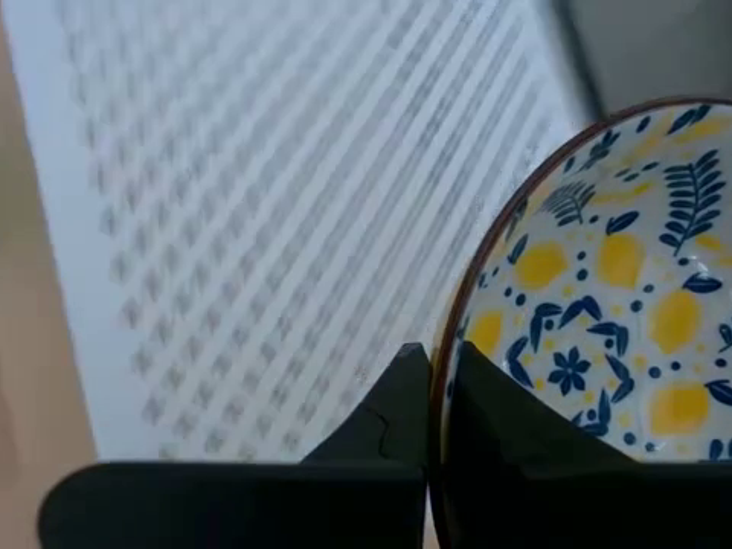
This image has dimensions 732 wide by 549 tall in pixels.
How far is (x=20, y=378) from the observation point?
294 millimetres

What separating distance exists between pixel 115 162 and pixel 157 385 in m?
0.141

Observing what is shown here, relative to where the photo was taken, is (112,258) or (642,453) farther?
(112,258)

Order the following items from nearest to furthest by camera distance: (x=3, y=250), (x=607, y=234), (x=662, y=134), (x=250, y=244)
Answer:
(x=662, y=134) → (x=607, y=234) → (x=250, y=244) → (x=3, y=250)

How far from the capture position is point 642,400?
138 millimetres

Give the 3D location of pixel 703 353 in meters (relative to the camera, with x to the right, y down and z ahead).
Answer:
(0.097, 0.023, 0.138)

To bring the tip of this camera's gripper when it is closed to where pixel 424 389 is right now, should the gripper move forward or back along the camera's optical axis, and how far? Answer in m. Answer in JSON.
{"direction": "back", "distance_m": 0.027}

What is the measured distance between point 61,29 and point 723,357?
1.322 ft

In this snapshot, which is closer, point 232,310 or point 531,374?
point 531,374

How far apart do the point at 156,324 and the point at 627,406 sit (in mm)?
263

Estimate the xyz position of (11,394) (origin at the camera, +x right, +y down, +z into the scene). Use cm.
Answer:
(-20.6, 7.0, 29.2)

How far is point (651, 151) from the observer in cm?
11.5

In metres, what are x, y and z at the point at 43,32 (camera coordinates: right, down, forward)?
(-0.209, -0.157, 0.325)

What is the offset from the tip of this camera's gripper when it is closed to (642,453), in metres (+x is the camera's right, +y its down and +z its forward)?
(0.064, 0.031, 0.026)

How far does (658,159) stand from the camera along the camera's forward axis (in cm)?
11.8

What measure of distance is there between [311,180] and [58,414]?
20.6 cm

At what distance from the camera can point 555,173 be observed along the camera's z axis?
0.097 metres

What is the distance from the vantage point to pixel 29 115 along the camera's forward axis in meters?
0.313

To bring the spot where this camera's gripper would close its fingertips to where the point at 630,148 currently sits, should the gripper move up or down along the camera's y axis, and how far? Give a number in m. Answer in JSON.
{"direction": "up", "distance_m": 0.048}

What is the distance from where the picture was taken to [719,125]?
0.110m

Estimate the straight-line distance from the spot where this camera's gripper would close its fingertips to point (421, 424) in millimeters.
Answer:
40

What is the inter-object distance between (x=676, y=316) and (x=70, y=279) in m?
0.314

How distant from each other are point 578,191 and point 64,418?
311 mm

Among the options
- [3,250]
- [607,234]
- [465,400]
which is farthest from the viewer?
[3,250]

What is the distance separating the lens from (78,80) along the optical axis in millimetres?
325

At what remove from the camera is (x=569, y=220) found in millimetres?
125

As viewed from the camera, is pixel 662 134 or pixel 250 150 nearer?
pixel 662 134
